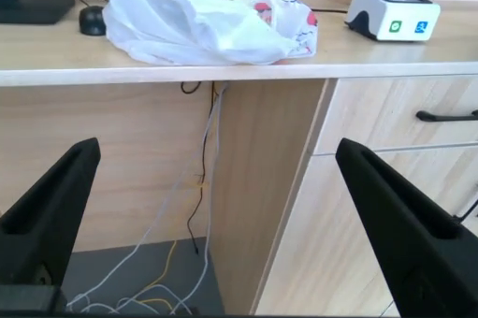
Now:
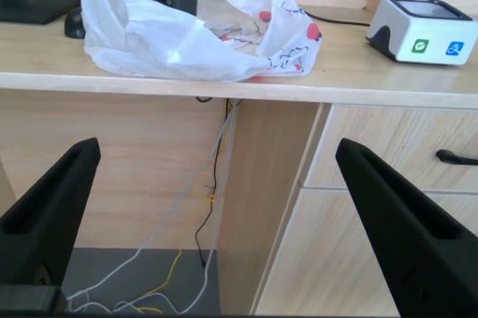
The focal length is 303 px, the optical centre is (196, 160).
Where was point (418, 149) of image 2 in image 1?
[403, 112]
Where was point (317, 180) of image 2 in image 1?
[325, 147]
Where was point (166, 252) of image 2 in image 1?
[162, 245]
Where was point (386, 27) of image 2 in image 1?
[364, 12]
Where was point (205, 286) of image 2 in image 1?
[205, 271]
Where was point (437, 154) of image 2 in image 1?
[417, 115]
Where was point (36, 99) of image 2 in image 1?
[19, 104]
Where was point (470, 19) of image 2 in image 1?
[431, 2]
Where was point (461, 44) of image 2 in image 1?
[426, 23]
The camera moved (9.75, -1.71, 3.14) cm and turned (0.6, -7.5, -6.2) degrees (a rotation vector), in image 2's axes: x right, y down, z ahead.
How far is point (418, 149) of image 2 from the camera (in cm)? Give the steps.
Match in image 1: (403, 112)
Lens distortion: small
With the camera's turn undone = (403, 112) rotated by (-0.6, 7.5, 6.2) degrees = (471, 138)
Disparity in x = 471 - 418 = 53 px
Pixels from centre = 471 - 196 = 275 px
Depth = (focal length × move right - pixels from centre × move ahead) / disparity = (303 × 9.75 - 275 × 3.14) / 53 = (2954.25 - 863.5) / 53 = 2090.75 / 53 = 39.4 cm
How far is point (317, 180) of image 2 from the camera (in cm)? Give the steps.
Match in image 1: (325, 147)
Lens distortion: small
With the camera's turn undone = (325, 147) rotated by (-0.6, 7.5, 6.2) degrees = (375, 167)
Disparity in x = 375 - 317 = 58 px
Pixels from centre = 375 - 196 = 179 px
Depth = (focal length × move right - pixels from centre × move ahead) / disparity = (303 × 9.75 - 179 × 3.14) / 58 = (2954.25 - 562.06) / 58 = 2392.19 / 58 = 41.2 cm
